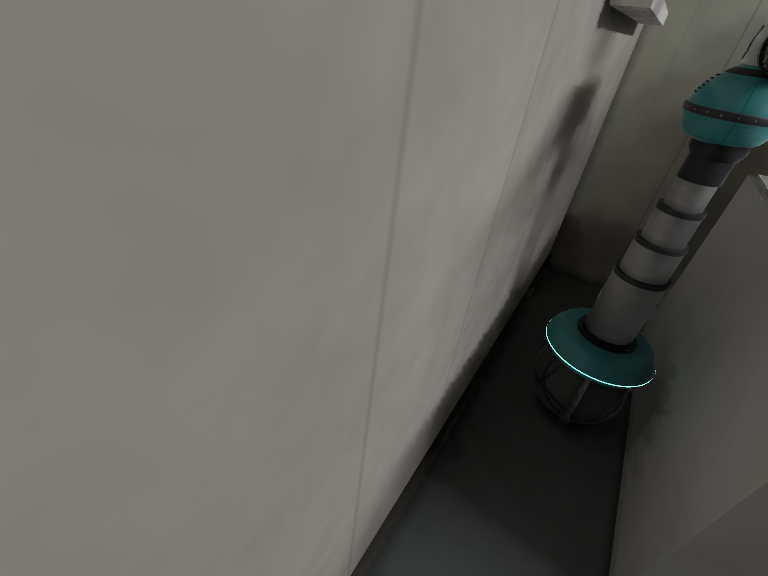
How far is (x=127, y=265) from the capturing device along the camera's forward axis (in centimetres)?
16.9

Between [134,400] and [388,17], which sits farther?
[388,17]

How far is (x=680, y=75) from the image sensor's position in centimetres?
174.1

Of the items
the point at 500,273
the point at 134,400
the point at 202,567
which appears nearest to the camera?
the point at 134,400

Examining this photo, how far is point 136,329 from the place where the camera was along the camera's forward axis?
18.5 centimetres

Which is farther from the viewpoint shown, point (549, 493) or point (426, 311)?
point (549, 493)

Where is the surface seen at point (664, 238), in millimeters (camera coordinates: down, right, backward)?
(-138, 783, -1068)

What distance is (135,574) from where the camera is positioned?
0.257 metres

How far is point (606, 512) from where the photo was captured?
4.052 feet

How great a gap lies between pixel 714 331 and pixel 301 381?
1330 mm

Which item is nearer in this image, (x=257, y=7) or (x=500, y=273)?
(x=257, y=7)

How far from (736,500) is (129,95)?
3.482 ft

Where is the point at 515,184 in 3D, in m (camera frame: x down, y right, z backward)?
(-0.211, 0.268, -0.780)

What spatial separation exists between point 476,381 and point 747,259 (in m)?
0.931

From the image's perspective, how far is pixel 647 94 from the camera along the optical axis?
6.015ft

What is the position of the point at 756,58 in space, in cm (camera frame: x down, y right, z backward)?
(-49.8, 80.9, -83.0)

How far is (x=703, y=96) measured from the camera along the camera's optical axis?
2.913 ft

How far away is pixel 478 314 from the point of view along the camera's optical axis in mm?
1033

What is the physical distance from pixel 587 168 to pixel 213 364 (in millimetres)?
2347

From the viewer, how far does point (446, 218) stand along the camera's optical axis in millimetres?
504

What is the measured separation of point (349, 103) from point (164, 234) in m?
0.145

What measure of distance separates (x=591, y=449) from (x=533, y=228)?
33.49 inches

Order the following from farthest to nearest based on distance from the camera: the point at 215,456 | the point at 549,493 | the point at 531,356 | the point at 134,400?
1. the point at 531,356
2. the point at 549,493
3. the point at 215,456
4. the point at 134,400
